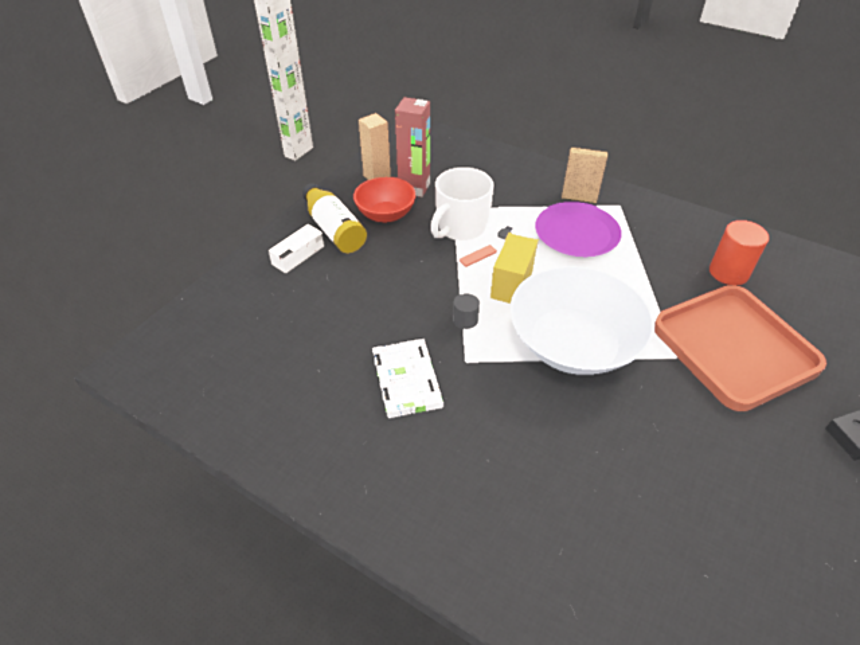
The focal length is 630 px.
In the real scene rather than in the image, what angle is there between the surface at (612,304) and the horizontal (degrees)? 55
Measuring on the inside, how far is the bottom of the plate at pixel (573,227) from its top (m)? 0.009
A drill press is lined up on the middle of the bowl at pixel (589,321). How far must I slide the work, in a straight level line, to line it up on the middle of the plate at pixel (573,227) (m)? 0.233
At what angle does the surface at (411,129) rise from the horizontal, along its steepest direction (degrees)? 90
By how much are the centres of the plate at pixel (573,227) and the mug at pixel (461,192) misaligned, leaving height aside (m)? 0.183
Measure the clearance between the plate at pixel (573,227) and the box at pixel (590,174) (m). 0.021
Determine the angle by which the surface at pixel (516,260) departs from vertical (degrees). 90
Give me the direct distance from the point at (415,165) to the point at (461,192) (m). 0.087
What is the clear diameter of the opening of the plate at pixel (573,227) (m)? 0.132
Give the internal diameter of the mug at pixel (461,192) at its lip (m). 0.083
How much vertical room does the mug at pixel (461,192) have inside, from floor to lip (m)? 0.071
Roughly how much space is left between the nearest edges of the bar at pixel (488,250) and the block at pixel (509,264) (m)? 0.026
